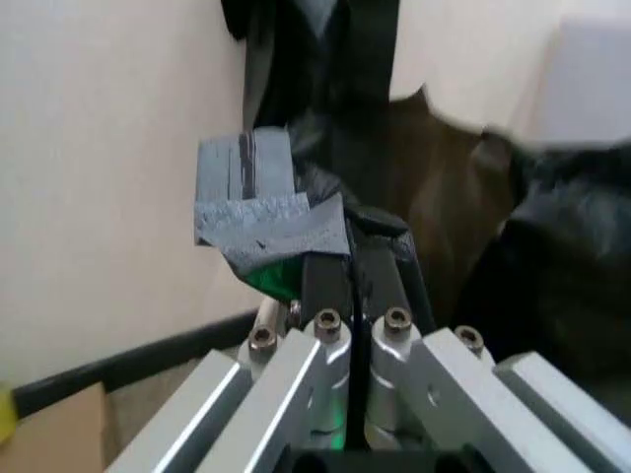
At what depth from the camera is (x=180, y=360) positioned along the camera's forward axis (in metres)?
0.55

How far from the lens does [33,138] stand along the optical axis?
1.198ft

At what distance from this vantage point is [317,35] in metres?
0.35

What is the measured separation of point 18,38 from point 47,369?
0.34 metres

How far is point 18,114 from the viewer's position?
1.158ft

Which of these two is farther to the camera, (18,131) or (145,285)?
(145,285)

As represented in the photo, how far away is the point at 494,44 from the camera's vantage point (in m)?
0.56

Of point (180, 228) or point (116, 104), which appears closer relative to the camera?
point (116, 104)

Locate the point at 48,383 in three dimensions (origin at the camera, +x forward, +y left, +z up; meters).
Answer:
(0.471, 0.399, -0.162)

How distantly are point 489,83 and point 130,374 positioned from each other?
739 mm

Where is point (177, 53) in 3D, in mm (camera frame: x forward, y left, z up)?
(392, 170, 172)

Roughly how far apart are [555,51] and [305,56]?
56.4cm

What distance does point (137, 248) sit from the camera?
45.3 cm

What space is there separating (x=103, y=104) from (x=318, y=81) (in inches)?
10.26

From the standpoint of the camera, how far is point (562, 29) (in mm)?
611

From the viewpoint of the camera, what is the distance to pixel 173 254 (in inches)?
18.75

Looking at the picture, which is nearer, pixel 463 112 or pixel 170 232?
pixel 170 232
